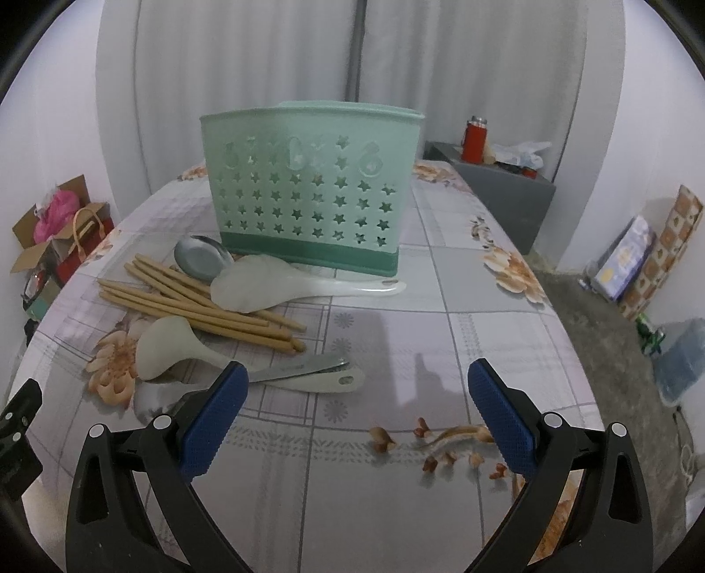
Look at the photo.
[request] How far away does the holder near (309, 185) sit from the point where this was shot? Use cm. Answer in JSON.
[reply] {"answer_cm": 19}
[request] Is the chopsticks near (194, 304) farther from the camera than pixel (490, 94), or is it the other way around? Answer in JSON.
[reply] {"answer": "pixel (490, 94)"}
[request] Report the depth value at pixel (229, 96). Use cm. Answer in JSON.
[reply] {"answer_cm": 71}
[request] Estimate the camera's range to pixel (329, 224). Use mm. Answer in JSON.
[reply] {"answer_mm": 208}
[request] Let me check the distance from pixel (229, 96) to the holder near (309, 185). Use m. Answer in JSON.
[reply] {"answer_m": 0.92}
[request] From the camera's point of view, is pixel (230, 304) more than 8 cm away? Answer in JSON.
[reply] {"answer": true}
